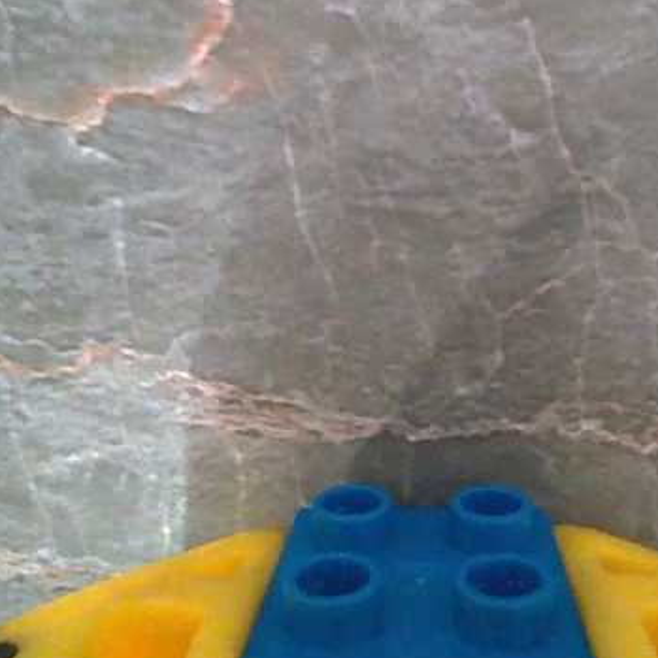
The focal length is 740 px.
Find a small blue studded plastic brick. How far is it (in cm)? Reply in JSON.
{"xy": [417, 625], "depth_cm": 7.1}
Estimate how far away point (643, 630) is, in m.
0.067
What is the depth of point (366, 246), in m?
0.090
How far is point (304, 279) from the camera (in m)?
0.091
